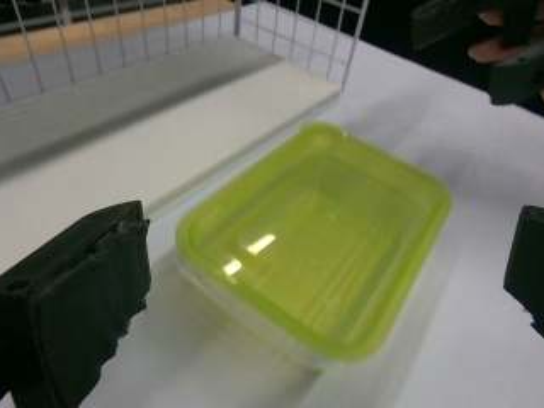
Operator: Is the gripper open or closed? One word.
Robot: open
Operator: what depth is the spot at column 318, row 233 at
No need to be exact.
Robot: 10 inches
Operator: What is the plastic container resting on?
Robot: a white surface
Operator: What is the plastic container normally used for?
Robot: storing food
